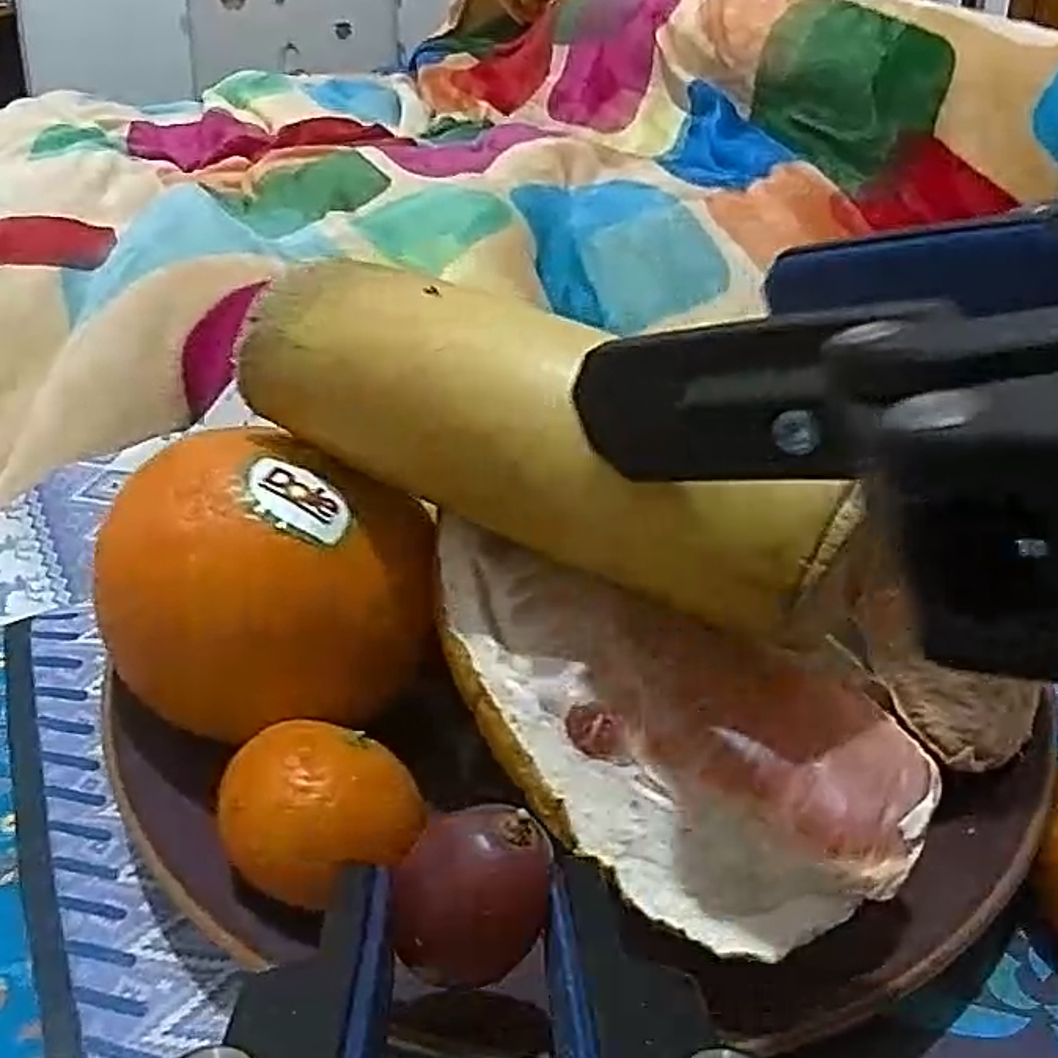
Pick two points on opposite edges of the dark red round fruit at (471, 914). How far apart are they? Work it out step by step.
Actual size: about 2.3 cm
Opposite edges: (471, 808), (471, 986)
Size in the image = 986 - 808 = 178 px
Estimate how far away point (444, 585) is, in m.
0.157
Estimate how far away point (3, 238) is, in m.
0.455
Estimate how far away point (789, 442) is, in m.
0.097
